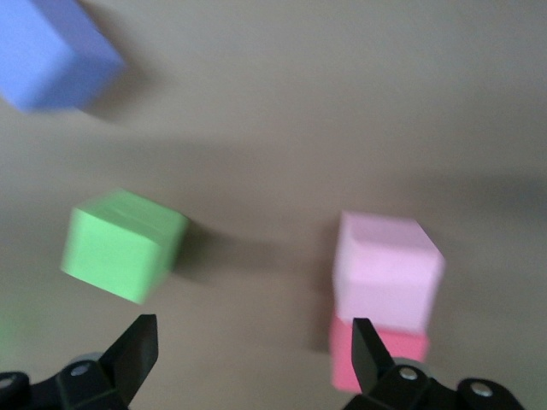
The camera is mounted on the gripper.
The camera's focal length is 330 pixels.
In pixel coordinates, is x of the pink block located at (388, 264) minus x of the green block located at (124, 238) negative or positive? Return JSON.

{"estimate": "positive"}

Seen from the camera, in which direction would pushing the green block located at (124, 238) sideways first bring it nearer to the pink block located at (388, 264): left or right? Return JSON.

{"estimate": "right"}

